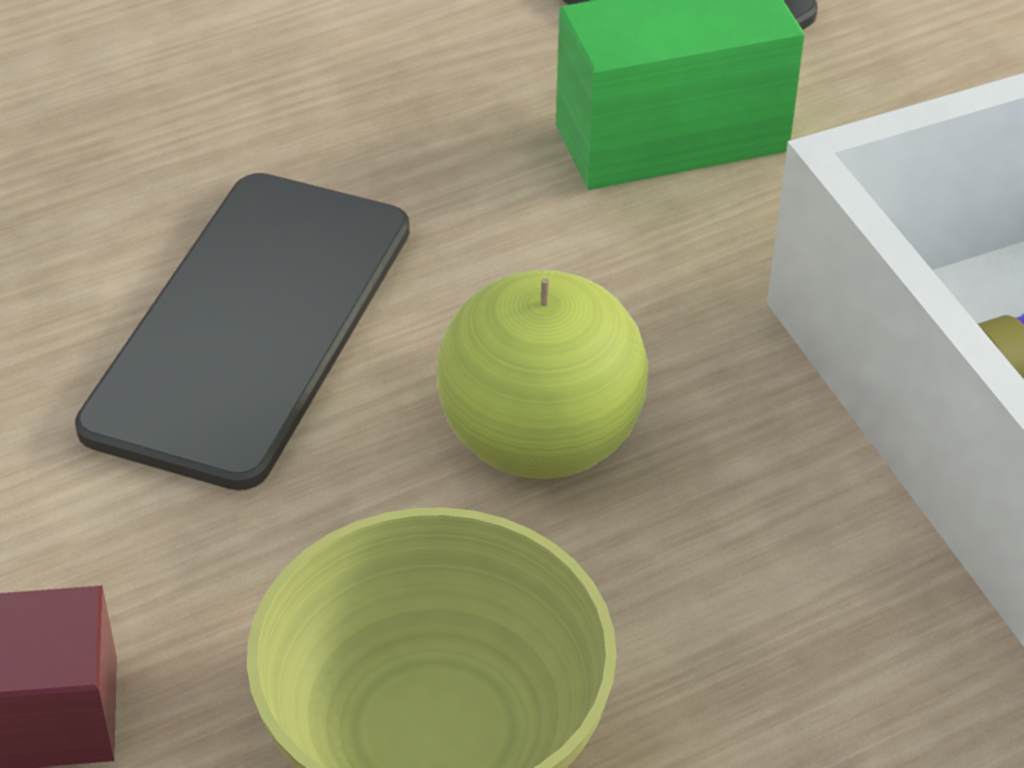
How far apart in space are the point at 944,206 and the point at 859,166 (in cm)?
5.0

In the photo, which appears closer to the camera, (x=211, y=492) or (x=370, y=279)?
(x=211, y=492)

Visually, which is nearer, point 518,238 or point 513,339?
point 513,339

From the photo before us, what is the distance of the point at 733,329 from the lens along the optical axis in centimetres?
77.2

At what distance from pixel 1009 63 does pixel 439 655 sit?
1.226 feet

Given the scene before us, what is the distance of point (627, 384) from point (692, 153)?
0.16m

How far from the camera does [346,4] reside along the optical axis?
0.90 meters

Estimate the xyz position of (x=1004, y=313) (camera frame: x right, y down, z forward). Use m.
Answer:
(0.175, -0.025, 0.774)

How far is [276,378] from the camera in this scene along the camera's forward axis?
741 millimetres

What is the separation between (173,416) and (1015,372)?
0.28 meters

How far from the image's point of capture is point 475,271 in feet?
2.60

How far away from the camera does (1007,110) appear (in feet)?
2.45

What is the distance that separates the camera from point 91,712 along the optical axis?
2.046 ft

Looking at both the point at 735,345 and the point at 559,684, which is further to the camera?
the point at 735,345

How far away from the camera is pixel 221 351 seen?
2.460 feet

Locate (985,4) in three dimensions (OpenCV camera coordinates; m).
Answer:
(0.197, -0.158, 0.906)

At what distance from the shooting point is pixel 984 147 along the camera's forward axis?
2.474 ft
